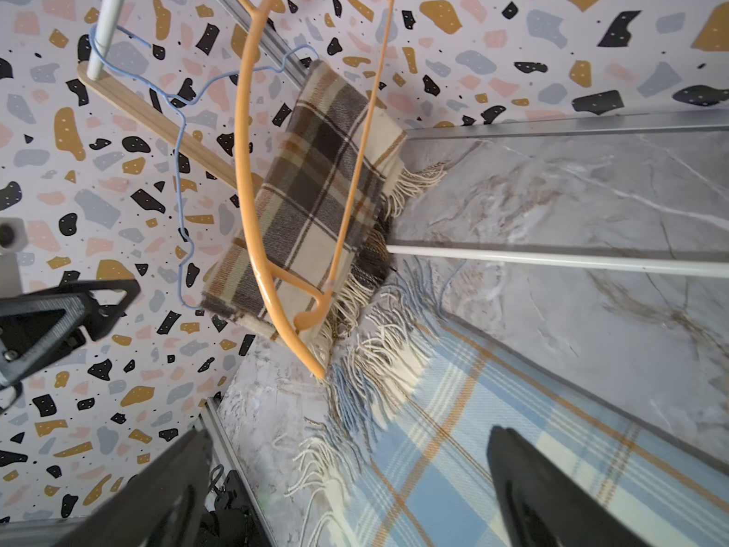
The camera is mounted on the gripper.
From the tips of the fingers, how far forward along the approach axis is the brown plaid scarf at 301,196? About 37.9 centimetres, forward only.
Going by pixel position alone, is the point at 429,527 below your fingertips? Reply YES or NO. YES.
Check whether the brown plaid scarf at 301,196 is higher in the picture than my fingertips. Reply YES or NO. YES.
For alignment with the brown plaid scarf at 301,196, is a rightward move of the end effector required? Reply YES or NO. NO.
